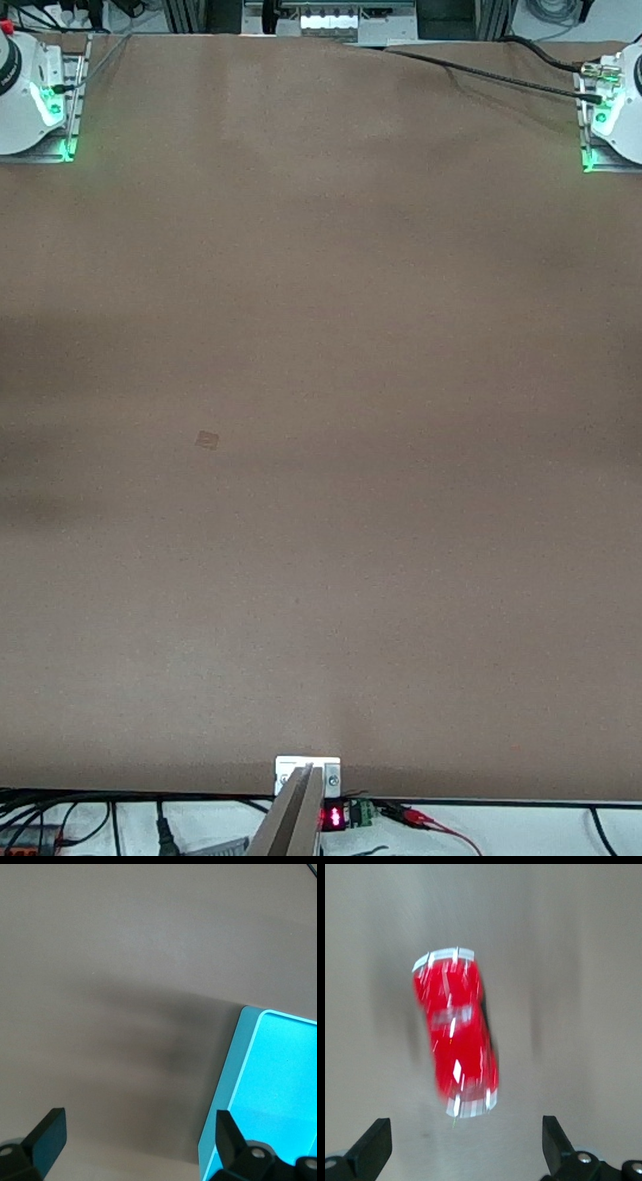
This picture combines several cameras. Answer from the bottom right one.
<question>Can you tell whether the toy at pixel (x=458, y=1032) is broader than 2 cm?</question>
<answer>yep</answer>
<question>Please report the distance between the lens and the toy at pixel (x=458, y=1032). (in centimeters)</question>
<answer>about 17.3 cm</answer>
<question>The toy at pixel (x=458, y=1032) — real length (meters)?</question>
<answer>about 0.133 m</answer>
